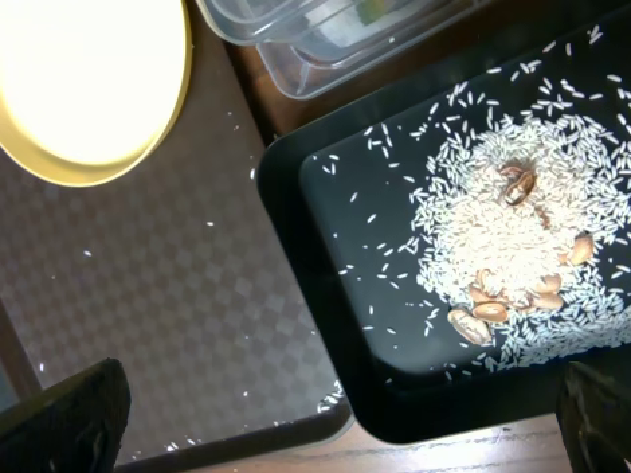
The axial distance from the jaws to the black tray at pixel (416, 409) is 0.13 m.
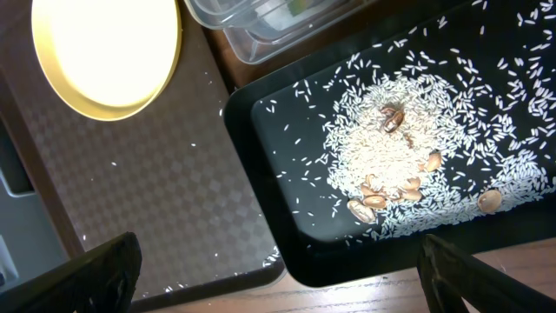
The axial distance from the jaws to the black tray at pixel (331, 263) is 0.13 m.
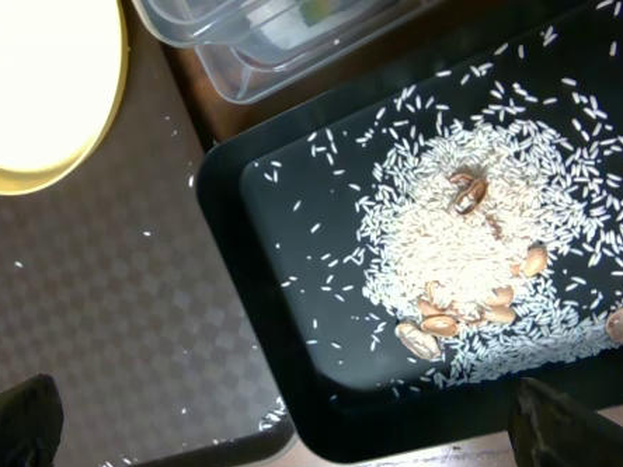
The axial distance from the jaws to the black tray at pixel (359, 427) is 0.13 m.
